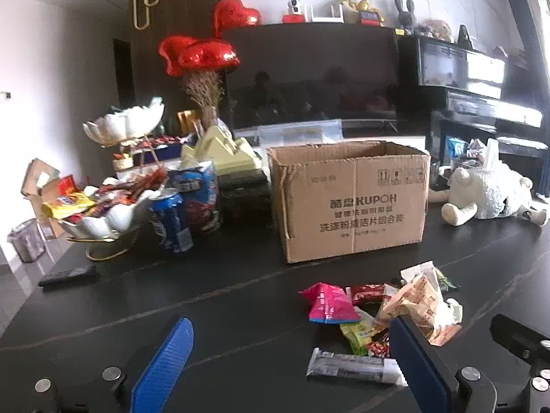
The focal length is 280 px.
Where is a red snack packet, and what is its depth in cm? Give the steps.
Pixel: (332, 307)
Edge pixels: (320, 282), (336, 323)
Size in the image = √((336 - 320)² + (323 - 282)²) = 44 px
Real size ≈ 5.1 cm
Distance from the camera = focal length × real size / size in the image = 280 × 5.1 / 44 = 32.5 cm
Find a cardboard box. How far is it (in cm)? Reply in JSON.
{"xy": [344, 198], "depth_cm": 37.1}
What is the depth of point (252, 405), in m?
0.226
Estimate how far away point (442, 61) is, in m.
1.399
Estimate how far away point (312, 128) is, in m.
0.616
